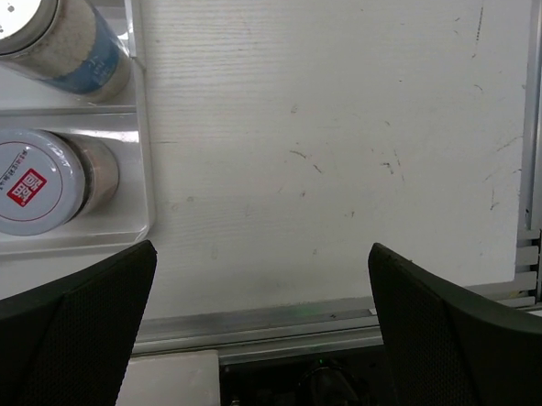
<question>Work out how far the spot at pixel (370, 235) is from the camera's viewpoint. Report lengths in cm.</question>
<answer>34.3 cm.</answer>
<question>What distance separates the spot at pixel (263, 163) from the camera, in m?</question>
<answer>0.319 m.</answer>
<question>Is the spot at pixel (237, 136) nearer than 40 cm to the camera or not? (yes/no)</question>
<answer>Yes.</answer>
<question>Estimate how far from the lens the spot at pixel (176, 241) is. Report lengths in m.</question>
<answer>0.316 m.</answer>
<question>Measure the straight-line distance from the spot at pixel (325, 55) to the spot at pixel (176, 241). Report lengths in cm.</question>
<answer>20.9 cm.</answer>
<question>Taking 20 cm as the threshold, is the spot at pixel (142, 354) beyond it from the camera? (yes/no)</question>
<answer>Yes.</answer>
